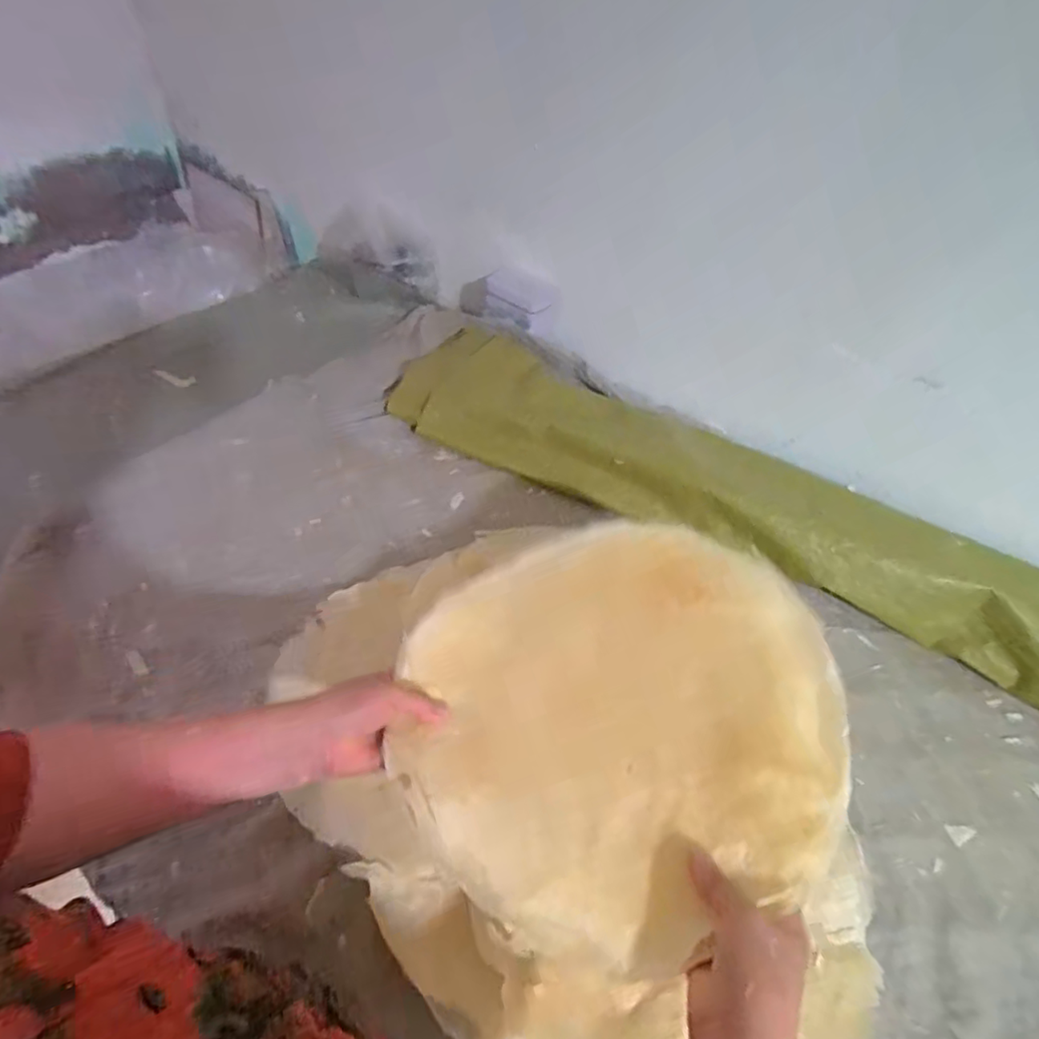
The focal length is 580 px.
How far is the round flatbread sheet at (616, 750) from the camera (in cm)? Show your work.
Endpoints: (385, 753), (849, 753)
Physical size: about 39.2 cm
Size in the image = 849 - 385 = 464 px
Depth = focal length * physical size / size in the image = 580 * 39.2 / 464 = 49.0 cm
